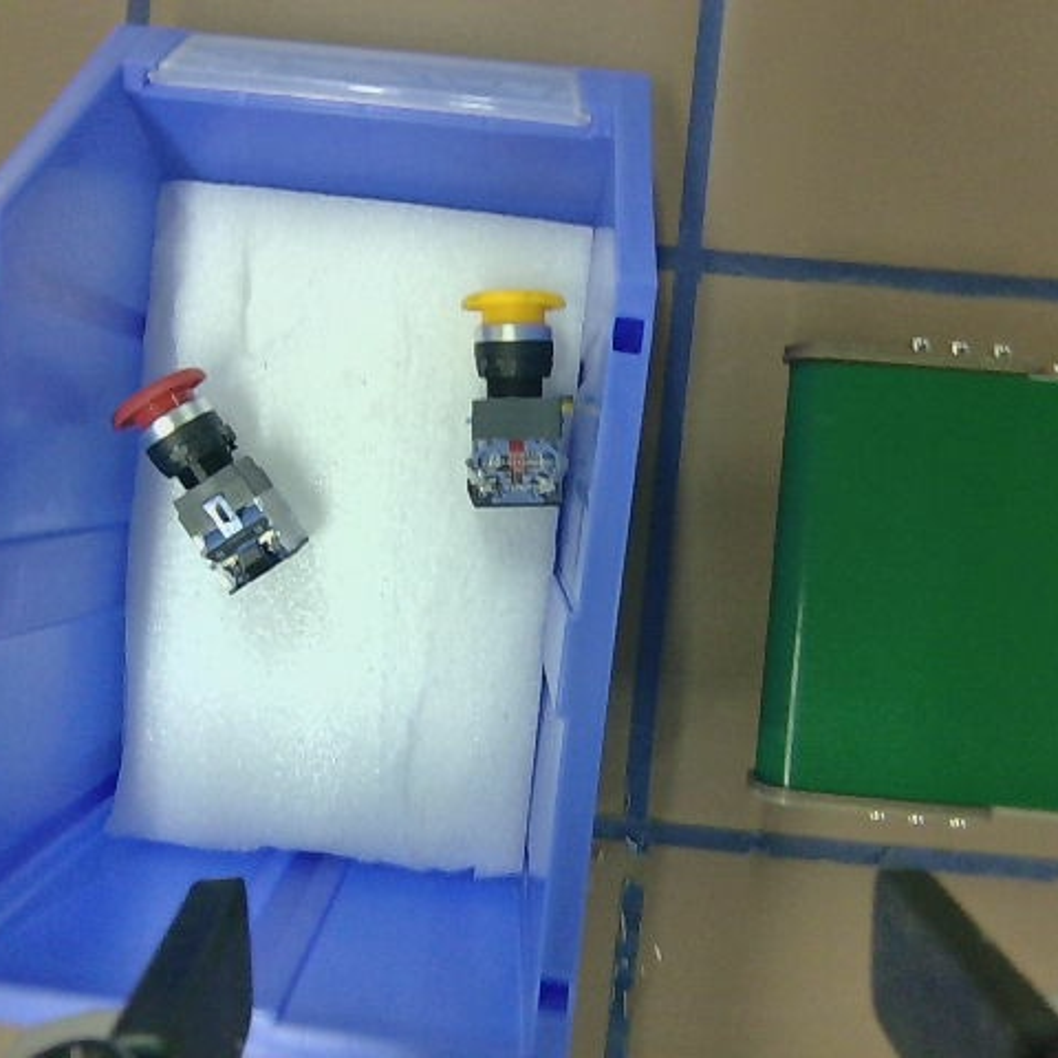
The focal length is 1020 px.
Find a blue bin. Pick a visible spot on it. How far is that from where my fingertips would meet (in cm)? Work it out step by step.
Where the fingertips would meet: pixel (552, 898), depth: about 16.0 cm
Blue bin: pixel (38, 913), depth: about 35.3 cm
Ahead = object depth - fingertip depth = 35.3 - 16.0 = 19.3 cm
Right of the fingertips: about -16.4 cm
Down from the fingertips: about 7.6 cm
Straight-line distance = sqrt(ahead^2 + right^2 + down^2) = sqrt(19.3^2 + (-16.4)^2 + 7.6^2) = 26.4 cm
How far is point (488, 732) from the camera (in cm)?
39.9
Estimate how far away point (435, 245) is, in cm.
39.3
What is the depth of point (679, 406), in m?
0.421
